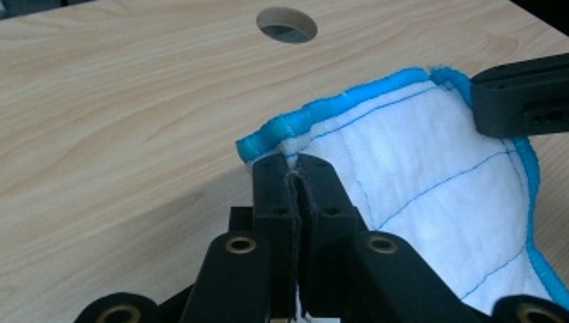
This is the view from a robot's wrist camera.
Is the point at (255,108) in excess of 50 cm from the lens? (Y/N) N
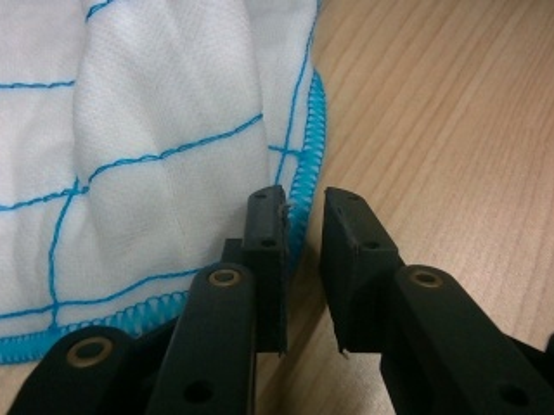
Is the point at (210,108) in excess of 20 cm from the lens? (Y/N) N
